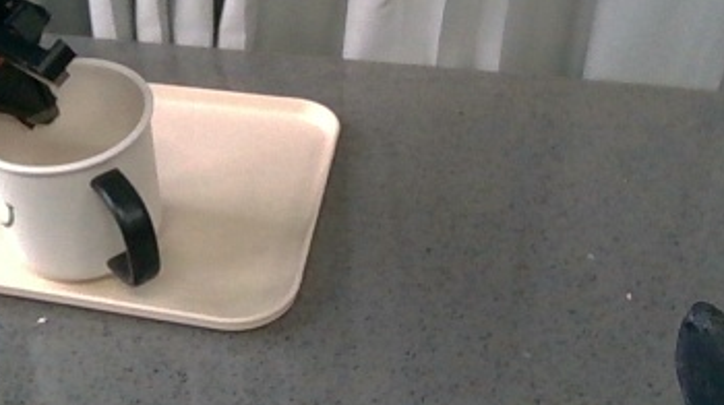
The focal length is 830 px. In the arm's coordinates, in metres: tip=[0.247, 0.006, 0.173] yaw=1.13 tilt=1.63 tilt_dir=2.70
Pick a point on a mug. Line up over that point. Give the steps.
Mug: pixel (73, 180)
Where the gripper would land: below the picture
Error right in the picture ≈ -0.103 m
Error up in the picture ≈ 0.261 m
Picture right, in the arm's axes = (cos(yaw), sin(yaw)) = (cos(1.13), sin(1.13)) = (0.427, 0.904)
Picture up, in the arm's axes = (-sin(yaw), cos(yaw)) = (-0.904, 0.427)
Move = error right × picture right + error up × picture up = -0.103 × (0.427, 0.904) + 0.261 × (-0.904, 0.427) = (-0.280, 0.018) m
Target = tip + move = (0.247, 0.006) + (-0.280, 0.018) = (-0.033, 0.024) m
Length of the move = √((-0.280)² + 0.018²) = 0.281 m
Lined up before the move (within 0.02 m)? 0.281 ≥ 0.02, so no
